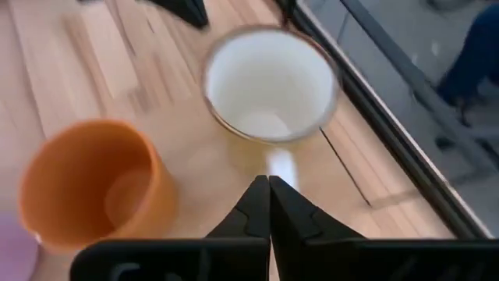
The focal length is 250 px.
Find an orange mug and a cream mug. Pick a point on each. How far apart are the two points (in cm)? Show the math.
Orange mug: pixel (90, 183), depth ≈ 22.1 cm
Cream mug: pixel (269, 82), depth ≈ 18.5 cm
Gap in the image plane ≈ 17.4 cm
Depth gap = 22.1 - 18.5 = 3.6 cm
Distance = sqrt(gap in the image plane^2 + depth gap^2) = sqrt(17.4^2 + 3.6^2) = 17.8 cm
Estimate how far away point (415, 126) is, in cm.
124.8
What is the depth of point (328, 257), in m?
0.049
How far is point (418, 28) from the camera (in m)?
1.468
